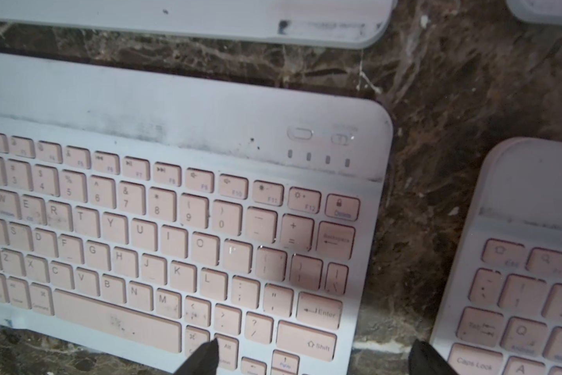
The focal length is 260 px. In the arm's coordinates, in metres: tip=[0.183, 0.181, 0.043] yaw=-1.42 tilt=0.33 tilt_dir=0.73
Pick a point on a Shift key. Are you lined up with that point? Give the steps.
Shift key: pixel (306, 341)
Going straight down, the gripper lands at: (326, 303)
Offset right in the picture ≈ -0.010 m
Offset up in the picture ≈ -0.022 m
Picture right, in the arm's axes = (cos(yaw), sin(yaw)) = (cos(-1.42), sin(-1.42)) = (0.150, -0.989)
Picture up, in the arm's axes = (-sin(yaw), cos(yaw)) = (0.989, 0.150)
Move = offset right × picture right + offset up × picture up = -0.010 × (0.150, -0.989) + (-0.022) × (0.989, 0.150) = (-0.023, 0.007) m
Target = tip + move = (0.183, 0.181) + (-0.023, 0.007) = (0.160, 0.188) m
Length of the move = √((-0.023)² + 0.007²) = 0.024 m
Lined up (within 0.02 m)? 0.024 ≥ 0.02, so no
